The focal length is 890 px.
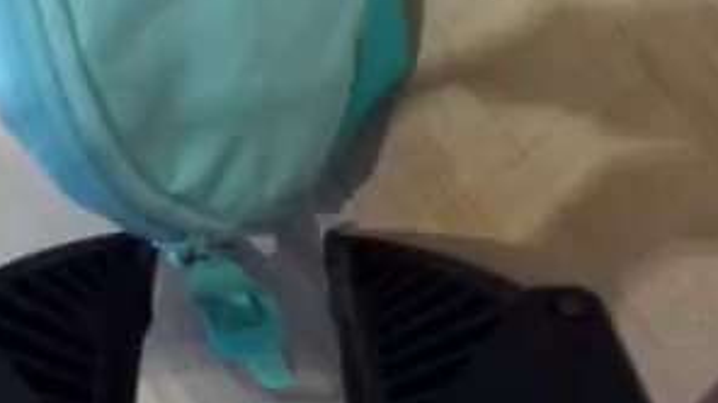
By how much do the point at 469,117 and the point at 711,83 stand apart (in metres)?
0.049

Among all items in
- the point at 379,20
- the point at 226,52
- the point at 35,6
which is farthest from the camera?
the point at 379,20

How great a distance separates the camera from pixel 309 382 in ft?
0.746

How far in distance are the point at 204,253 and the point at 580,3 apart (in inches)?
3.80

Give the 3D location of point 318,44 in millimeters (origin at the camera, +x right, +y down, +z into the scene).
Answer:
(-8, -31, 175)

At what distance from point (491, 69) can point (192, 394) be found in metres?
0.115

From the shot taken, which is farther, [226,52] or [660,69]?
[660,69]

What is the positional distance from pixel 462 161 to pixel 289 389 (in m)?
0.074

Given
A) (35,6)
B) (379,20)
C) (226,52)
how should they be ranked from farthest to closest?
(379,20), (226,52), (35,6)

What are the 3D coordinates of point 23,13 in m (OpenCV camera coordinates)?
(-0.049, -0.028, 0.125)

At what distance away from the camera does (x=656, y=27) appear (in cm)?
19.1

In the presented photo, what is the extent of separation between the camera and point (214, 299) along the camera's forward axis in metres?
0.200

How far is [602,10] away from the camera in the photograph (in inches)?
7.60

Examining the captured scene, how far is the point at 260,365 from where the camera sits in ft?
0.724

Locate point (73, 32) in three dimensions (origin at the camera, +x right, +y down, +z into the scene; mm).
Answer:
(-43, -26, 129)

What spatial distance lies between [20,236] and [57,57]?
0.127m

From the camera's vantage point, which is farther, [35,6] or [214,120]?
[214,120]

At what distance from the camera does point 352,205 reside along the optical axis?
0.705 feet

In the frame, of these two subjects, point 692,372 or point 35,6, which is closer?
point 35,6

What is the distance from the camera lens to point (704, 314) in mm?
201

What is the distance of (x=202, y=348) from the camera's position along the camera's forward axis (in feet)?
0.765

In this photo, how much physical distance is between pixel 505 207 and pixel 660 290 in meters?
0.036

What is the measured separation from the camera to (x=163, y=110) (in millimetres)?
157
